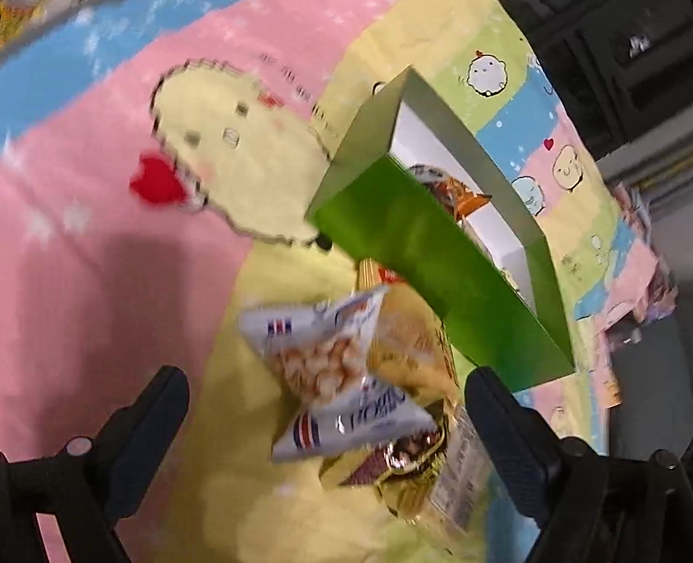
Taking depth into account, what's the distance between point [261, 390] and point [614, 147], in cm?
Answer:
176.3 centimeters
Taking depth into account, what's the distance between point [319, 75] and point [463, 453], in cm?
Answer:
34.0 centimeters
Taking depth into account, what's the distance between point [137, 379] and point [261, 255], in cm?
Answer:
9.4 centimeters
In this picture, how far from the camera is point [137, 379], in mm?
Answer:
Around 117 millimeters.
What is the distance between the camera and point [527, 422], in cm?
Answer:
The camera is 7.8 centimeters from point [527, 422].
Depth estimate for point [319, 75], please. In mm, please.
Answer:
About 309 millimeters from the camera.
